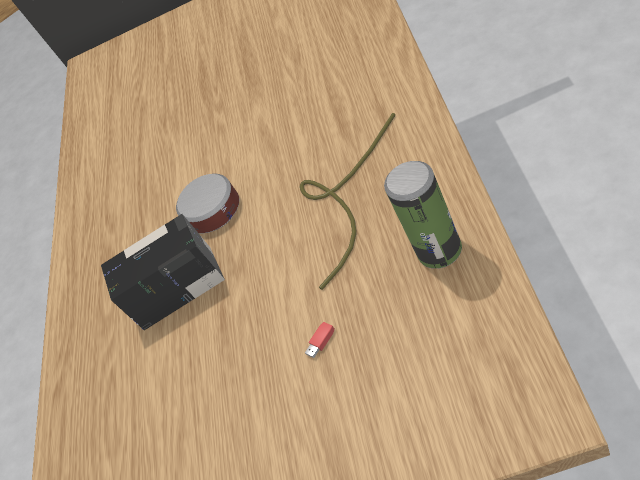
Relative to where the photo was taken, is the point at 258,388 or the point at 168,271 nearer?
the point at 258,388

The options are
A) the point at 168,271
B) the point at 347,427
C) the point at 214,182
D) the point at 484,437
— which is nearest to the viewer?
the point at 484,437

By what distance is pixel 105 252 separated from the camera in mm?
1097

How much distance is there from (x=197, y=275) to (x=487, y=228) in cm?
36.3

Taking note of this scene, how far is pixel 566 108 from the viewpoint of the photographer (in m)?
1.760

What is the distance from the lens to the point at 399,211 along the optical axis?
78.5cm

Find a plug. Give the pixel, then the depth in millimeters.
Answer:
[319,339], 850 millimeters

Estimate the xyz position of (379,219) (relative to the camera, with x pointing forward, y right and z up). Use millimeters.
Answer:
(936, 74, 26)

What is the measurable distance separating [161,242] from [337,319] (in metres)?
0.249

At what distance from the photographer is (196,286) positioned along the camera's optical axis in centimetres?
96.1

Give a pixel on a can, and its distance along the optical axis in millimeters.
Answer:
(423,214), 780 millimeters

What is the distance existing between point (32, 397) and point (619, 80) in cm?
160.6

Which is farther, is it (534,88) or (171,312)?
(534,88)

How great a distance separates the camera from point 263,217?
39.99 inches

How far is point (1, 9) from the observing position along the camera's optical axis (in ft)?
10.618

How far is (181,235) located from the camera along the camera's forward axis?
36.96 inches

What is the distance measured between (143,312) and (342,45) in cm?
52.6

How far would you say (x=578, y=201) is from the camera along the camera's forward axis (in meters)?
1.594

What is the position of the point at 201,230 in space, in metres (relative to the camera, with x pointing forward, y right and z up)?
(1.031, -0.163, 0.013)
